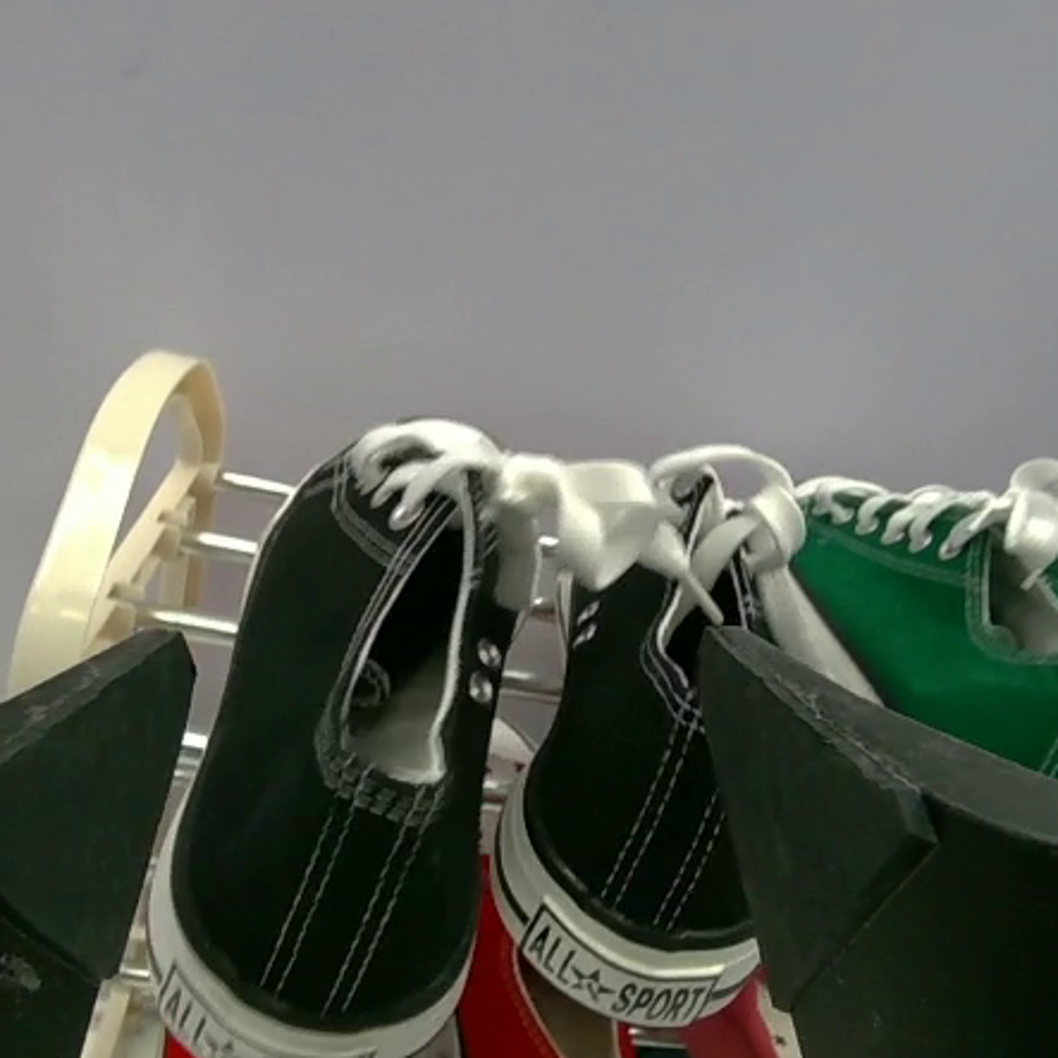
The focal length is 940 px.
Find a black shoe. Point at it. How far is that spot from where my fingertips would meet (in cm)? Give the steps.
Where the fingertips would meet: at (443, 645), depth ~ 14.9 cm
Black shoe: at (624, 906), depth ~ 17.7 cm
Ahead = object depth - fingertip depth = 17.7 - 14.9 = 2.8 cm
Right of the fingertips ~ 3.3 cm
Down from the fingertips ~ 5.3 cm
Total distance = sqrt(ahead**2 + right**2 + down**2) = sqrt(2.8**2 + 3.3**2 + 5.3**2) = 6.8 cm
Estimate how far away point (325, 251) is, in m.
0.38
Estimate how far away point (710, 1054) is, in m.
0.36
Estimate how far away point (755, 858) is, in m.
0.12
